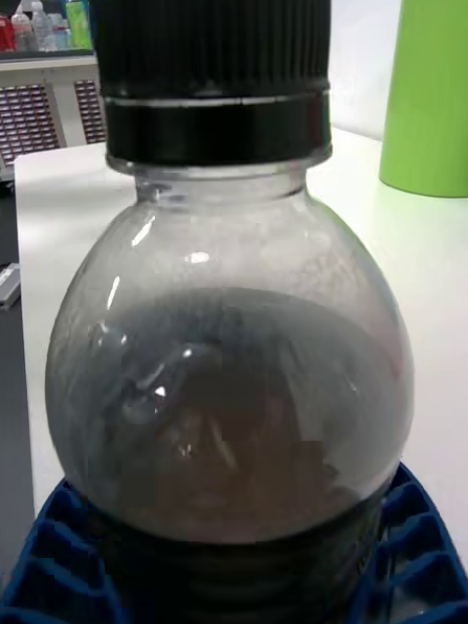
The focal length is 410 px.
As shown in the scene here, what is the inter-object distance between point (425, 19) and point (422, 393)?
39.9 centimetres

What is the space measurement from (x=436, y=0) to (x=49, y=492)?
52.6cm

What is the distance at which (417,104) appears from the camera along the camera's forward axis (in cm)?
45.3

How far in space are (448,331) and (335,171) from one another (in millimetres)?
374

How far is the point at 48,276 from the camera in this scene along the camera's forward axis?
1.195 feet

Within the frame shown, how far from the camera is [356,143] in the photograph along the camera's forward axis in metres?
0.713

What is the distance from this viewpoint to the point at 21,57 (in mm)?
1271

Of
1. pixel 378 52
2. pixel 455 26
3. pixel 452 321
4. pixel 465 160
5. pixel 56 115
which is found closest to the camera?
pixel 452 321

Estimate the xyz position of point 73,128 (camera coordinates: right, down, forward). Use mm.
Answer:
(-595, -684, 1514)

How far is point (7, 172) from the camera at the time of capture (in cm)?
300.6

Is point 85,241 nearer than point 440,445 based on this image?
No

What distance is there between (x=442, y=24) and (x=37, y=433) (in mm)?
505

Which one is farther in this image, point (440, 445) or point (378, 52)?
point (378, 52)

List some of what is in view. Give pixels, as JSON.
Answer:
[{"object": "bottle", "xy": [230, 392]}]

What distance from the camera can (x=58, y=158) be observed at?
0.706 m

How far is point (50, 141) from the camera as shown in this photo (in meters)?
3.054

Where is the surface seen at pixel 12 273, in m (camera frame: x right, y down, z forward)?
(-1.114, -0.192, 2.053)

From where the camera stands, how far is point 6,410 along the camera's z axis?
1.387 meters
